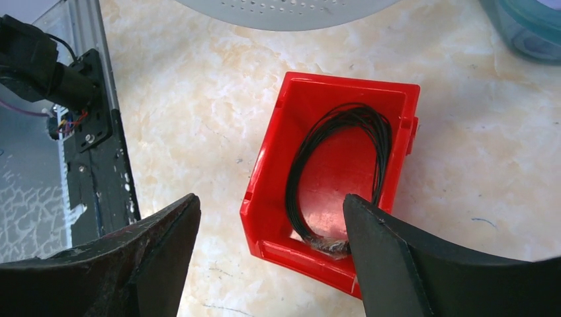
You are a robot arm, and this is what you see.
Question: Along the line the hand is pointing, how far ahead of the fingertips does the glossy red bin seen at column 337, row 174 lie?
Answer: 11 centimetres

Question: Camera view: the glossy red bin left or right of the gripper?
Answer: right

